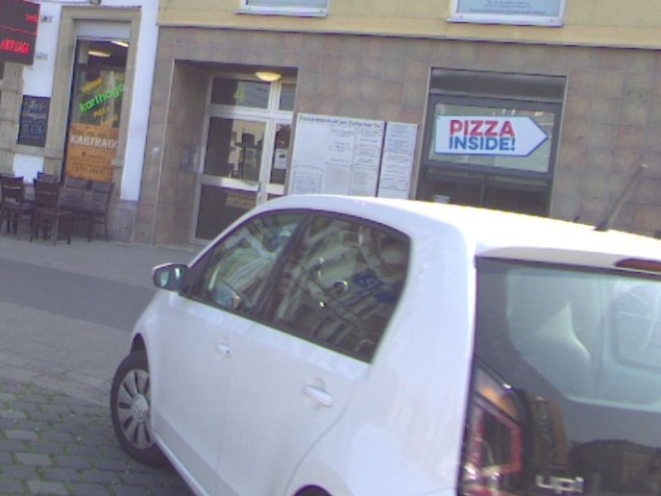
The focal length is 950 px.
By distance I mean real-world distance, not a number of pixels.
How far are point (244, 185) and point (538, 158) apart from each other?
14.9 ft

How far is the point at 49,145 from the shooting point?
48.9ft

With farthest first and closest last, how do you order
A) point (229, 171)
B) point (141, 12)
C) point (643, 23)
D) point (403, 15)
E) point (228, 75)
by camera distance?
point (229, 171) → point (228, 75) → point (141, 12) → point (403, 15) → point (643, 23)

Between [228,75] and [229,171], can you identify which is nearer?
[228,75]

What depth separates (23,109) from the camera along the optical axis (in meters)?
15.1

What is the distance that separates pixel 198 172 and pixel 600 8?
6.36 m

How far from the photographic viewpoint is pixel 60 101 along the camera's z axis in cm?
1489

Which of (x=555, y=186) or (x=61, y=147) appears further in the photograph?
(x=61, y=147)

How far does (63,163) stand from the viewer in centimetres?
1513

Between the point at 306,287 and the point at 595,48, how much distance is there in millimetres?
9693

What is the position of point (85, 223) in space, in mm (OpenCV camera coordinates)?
(-3878, -345, 14766)

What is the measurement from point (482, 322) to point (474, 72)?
10678 mm

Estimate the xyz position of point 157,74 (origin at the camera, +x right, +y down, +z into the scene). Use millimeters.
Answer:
(-2618, -2529, 14119)

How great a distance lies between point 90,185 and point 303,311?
12107mm

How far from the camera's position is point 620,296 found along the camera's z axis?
274cm

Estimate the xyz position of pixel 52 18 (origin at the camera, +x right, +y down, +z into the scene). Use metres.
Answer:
(-4.51, -3.61, 14.82)

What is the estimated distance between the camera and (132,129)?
566 inches

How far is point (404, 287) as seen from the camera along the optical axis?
2.75 metres

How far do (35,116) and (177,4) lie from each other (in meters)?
3.15

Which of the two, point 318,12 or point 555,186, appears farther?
point 318,12

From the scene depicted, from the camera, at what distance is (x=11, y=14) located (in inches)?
549

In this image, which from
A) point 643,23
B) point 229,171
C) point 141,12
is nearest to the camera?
point 643,23

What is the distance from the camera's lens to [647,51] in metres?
12.2
